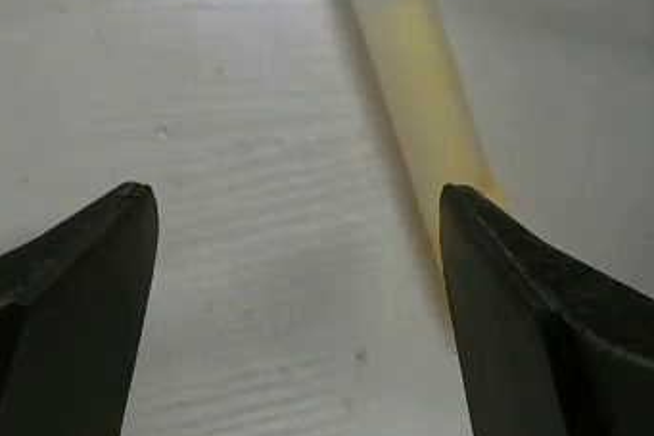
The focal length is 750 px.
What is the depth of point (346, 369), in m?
0.206
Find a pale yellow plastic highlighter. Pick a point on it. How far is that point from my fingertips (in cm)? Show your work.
Where the fingertips would meet: at (296, 198), depth: about 14.9 cm
Pale yellow plastic highlighter: at (417, 77), depth: about 20.7 cm
Forward = object depth - fingertip depth = 20.7 - 14.9 = 5.8 cm
Right of the fingertips: about 3.1 cm
Down from the fingertips: about -2.7 cm
Distance = sqrt(forward^2 + right^2 + down^2) = sqrt(5.8^2 + 3.1^2 + (-2.7)^2) = 7.1 cm
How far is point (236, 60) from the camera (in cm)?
19.6
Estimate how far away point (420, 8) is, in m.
0.208
